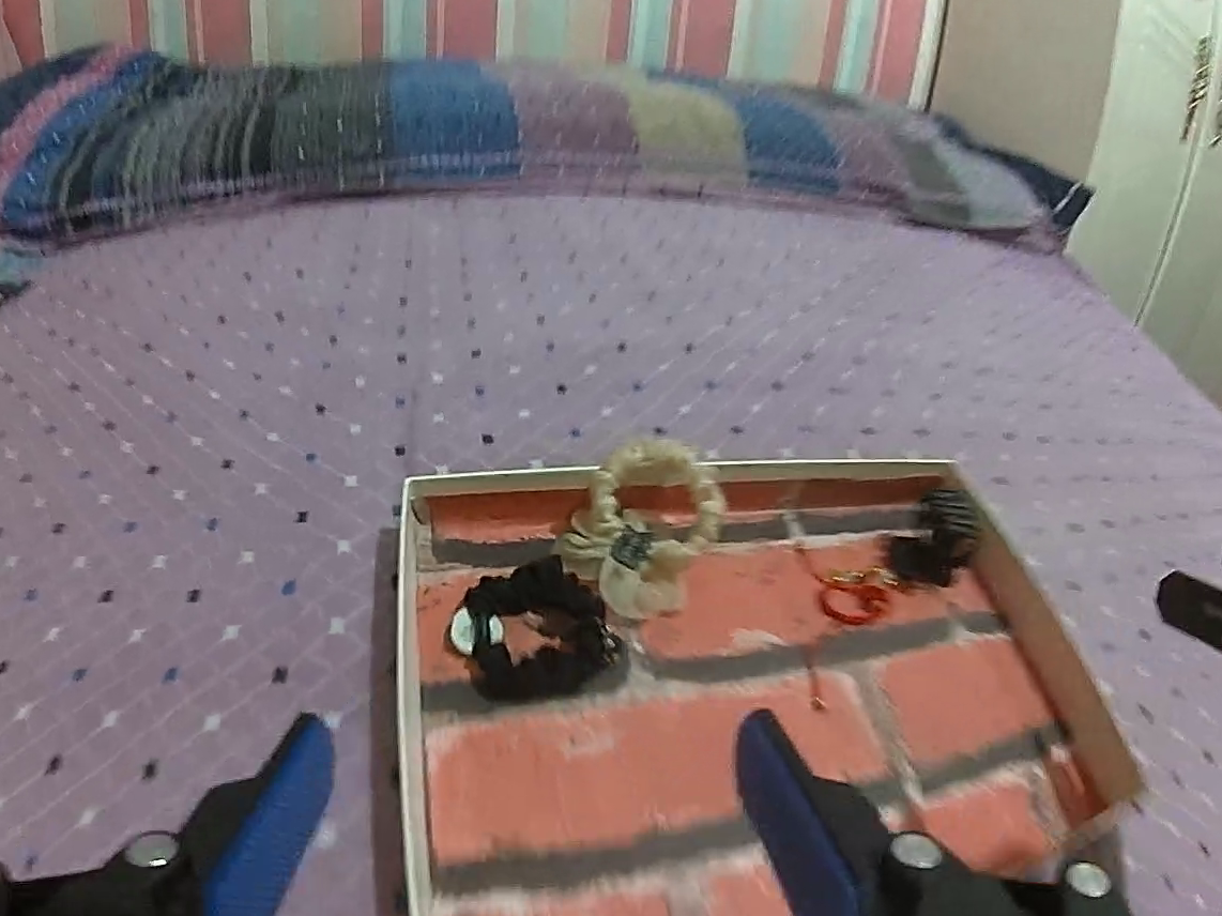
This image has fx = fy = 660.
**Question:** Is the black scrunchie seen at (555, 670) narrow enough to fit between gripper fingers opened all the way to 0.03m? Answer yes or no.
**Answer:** no

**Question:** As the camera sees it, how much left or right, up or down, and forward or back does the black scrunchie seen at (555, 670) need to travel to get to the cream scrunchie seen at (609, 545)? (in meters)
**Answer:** right: 0.026m, up: 0.052m, forward: 0.039m

